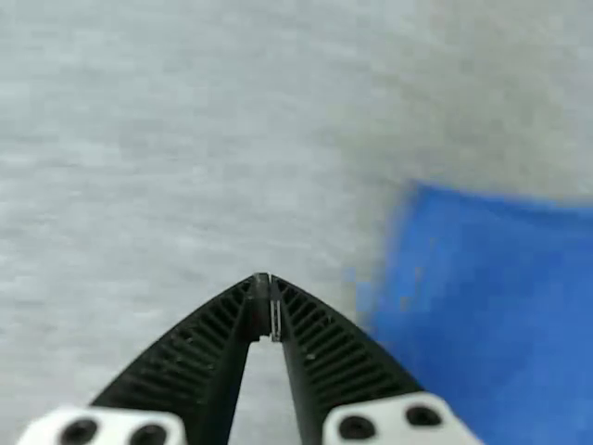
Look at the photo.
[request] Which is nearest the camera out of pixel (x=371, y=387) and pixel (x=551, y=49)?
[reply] pixel (x=371, y=387)
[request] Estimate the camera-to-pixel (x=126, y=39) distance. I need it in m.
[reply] 0.190 meters
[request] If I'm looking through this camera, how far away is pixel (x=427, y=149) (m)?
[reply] 0.204 meters
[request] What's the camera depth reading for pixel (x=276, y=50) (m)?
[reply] 0.193 meters
